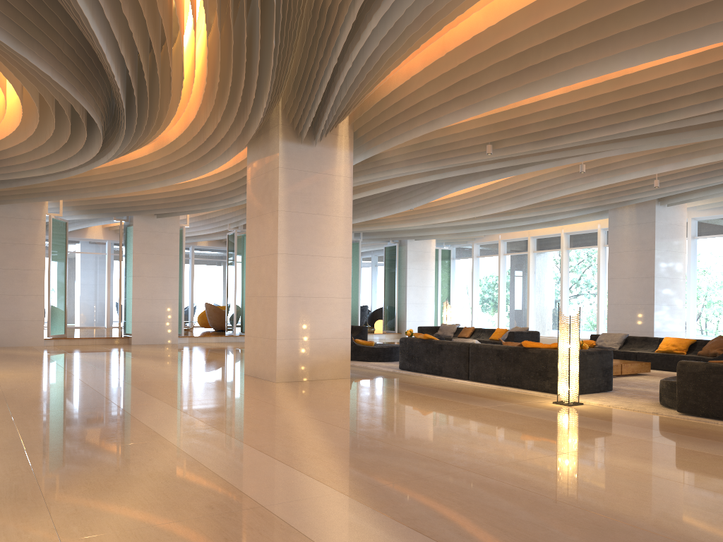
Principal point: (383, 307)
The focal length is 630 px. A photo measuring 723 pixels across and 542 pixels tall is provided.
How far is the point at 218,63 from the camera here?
7.66m

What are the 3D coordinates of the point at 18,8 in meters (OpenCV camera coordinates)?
(-3.28, -2.69, 5.64)

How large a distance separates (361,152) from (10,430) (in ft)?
21.4

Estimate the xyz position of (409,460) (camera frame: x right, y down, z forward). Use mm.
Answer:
(194, 1118, 4564)

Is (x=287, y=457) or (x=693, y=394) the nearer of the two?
(x=287, y=457)

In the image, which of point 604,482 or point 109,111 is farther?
point 109,111

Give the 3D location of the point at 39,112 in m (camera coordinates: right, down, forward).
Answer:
(-5.77, -3.27, 10.53)

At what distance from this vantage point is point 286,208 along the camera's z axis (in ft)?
30.0

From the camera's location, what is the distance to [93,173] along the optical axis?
1325 cm

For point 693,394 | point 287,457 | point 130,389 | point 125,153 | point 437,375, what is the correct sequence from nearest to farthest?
1. point 287,457
2. point 693,394
3. point 130,389
4. point 437,375
5. point 125,153

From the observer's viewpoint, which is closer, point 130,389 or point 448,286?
point 130,389

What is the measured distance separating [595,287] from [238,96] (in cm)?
1362

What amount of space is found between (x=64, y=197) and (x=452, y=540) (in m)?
14.3

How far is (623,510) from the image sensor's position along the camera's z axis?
3484 mm

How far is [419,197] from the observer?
14382 mm

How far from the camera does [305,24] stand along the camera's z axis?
259 inches

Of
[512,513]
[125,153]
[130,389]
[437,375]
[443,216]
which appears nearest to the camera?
[512,513]

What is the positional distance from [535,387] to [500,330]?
7518mm

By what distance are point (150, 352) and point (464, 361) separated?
8256 mm

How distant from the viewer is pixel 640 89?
7.65m

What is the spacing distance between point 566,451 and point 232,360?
29.5ft

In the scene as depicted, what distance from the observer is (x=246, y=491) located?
148 inches

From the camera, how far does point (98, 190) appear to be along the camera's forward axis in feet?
45.2
